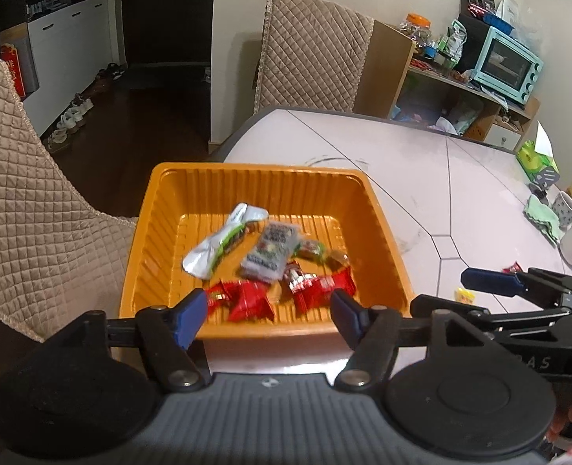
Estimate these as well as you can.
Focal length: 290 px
**Give me the range from the camera to the spot at 163,181. Use centimetres. Just the number.**
32.4

**Which of the two, the spot at 494,192 or the spot at 394,111, is further from the camera?**
spot at 394,111

**Judge whether the quilted beige chair at 313,57 lies more than 48 cm away from the camera.**
yes

**What's the difference between how far the spot at 331,66 is and how far the spot at 258,169 is from the camera? Use centimetres. Just the number.**
70.4

